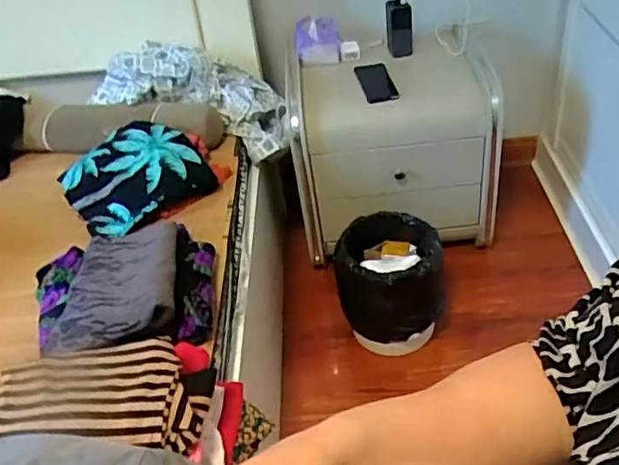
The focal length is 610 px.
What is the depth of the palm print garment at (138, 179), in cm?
120.6
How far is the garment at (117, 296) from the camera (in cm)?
92.9
